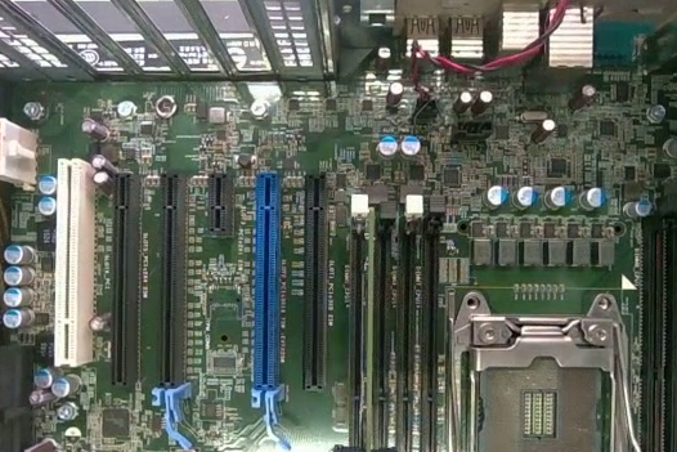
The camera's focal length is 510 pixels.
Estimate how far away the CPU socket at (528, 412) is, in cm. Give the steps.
Actual span ≈ 7.7 cm
Endpoints: (448, 411), (632, 415)
Span in pixels = √((632 − 448)² + (415 − 411)²) = 184 px
Depth = focal length × actual span / span in pixels = 510 × 7.7 / 184 = 21.3 cm
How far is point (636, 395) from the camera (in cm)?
21.5
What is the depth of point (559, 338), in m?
0.211
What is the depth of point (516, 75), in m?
0.216
